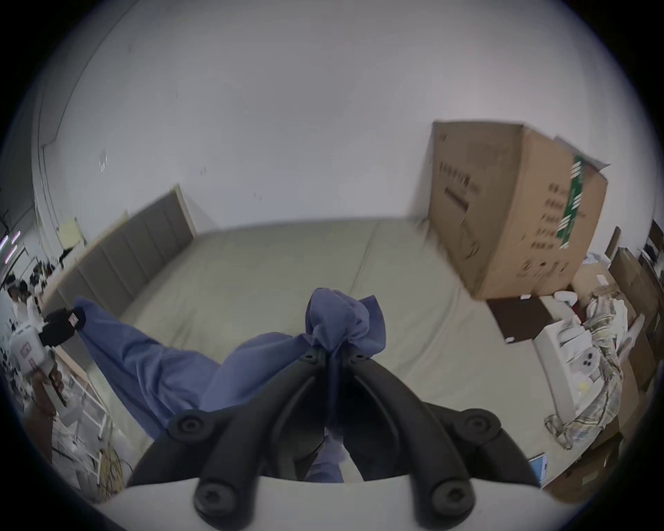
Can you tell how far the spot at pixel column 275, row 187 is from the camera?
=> It's about 974 millimeters away.
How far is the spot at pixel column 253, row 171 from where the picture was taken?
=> Approximately 923 millimeters.
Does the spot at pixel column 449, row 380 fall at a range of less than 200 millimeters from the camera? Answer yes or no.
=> No.
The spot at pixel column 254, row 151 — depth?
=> 855 millimeters or so.
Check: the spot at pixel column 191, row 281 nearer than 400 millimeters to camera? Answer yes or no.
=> No.
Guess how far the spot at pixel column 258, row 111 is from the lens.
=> Its depth is about 723 millimeters.
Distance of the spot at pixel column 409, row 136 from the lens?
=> Depth: 740 millimeters.
